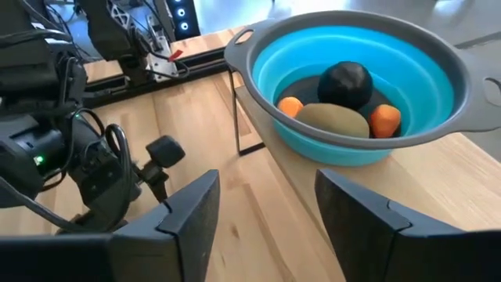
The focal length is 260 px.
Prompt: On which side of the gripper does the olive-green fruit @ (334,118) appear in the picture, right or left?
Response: Right

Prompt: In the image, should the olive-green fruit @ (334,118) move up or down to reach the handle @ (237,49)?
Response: Up

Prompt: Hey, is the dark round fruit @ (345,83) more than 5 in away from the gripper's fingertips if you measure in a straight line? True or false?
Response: True

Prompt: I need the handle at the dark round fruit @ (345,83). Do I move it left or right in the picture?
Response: Right

